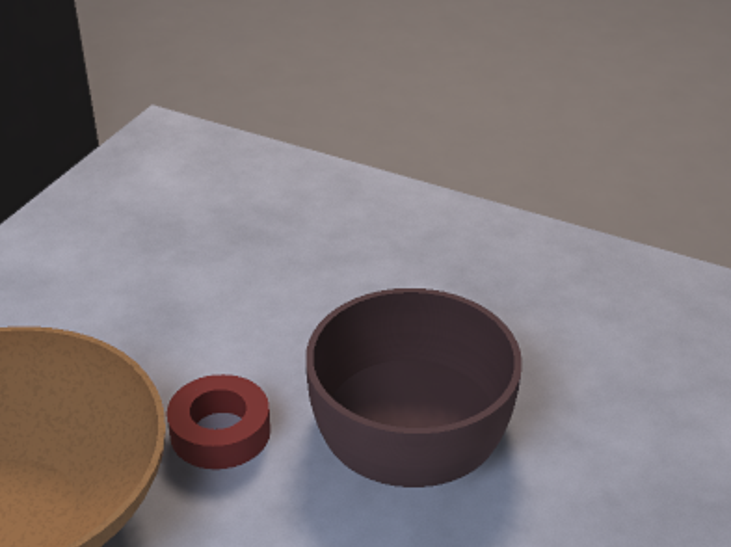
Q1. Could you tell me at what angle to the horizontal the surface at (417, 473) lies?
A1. 77 degrees

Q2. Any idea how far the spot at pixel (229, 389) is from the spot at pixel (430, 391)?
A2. 119 millimeters

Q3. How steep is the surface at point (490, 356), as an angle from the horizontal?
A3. 83 degrees

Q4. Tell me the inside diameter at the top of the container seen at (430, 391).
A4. 112 millimeters

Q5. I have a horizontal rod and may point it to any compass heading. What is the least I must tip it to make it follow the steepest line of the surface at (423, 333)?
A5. 80 degrees

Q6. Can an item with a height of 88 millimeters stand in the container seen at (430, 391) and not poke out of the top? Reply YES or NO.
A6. NO

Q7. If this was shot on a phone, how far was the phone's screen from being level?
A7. 52 degrees

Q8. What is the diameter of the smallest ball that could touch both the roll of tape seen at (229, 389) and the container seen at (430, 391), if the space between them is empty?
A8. 24 millimeters

